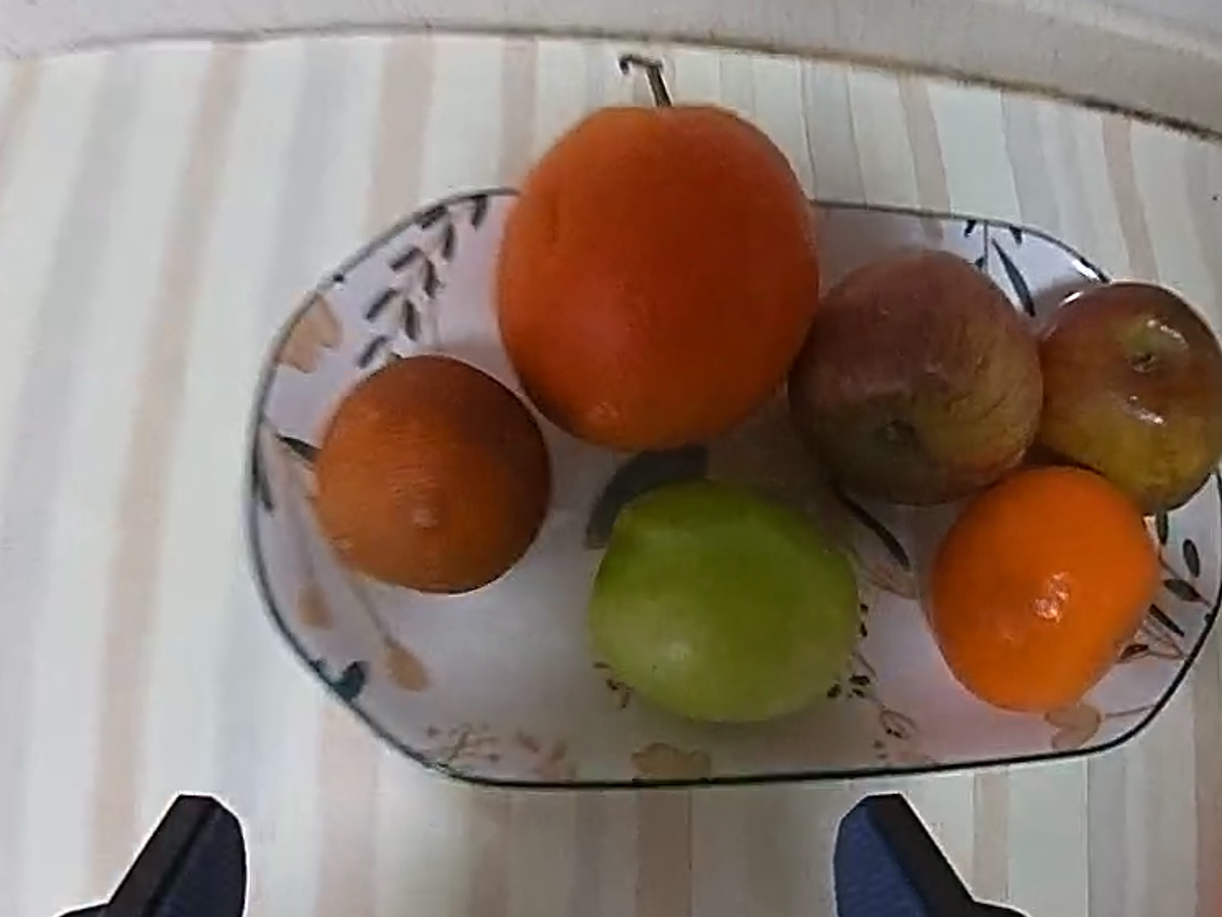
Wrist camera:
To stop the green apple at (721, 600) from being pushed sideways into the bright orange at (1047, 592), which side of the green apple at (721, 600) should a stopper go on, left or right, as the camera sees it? right
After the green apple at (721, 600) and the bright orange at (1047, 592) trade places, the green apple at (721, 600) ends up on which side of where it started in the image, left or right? right
